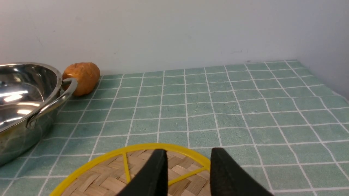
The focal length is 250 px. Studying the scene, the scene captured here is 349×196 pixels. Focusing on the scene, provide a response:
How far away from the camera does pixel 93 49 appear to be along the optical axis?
1.666 ft

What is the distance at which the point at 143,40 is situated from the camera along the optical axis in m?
0.50

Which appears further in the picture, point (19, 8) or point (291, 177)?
point (19, 8)

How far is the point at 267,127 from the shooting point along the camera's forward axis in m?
0.35

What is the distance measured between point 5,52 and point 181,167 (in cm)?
45.8

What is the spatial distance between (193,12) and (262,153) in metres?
0.29

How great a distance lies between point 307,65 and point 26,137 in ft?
1.76

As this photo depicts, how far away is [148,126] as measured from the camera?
375mm

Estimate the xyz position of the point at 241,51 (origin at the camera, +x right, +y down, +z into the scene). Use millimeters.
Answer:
(137, -101, 509)

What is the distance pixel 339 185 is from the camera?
262 millimetres

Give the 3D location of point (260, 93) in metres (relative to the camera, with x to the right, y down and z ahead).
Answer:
(0.146, -0.011, 0.421)

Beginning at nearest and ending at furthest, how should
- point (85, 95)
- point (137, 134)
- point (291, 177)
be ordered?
1. point (291, 177)
2. point (137, 134)
3. point (85, 95)

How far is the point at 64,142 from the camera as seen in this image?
0.36 meters

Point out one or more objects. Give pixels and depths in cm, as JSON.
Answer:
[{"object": "potato", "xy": [81, 75], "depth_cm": 43.7}]

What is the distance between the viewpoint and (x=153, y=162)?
0.09 m

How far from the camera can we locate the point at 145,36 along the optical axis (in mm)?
492

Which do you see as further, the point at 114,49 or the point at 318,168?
the point at 114,49

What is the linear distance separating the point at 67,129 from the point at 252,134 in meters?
0.28
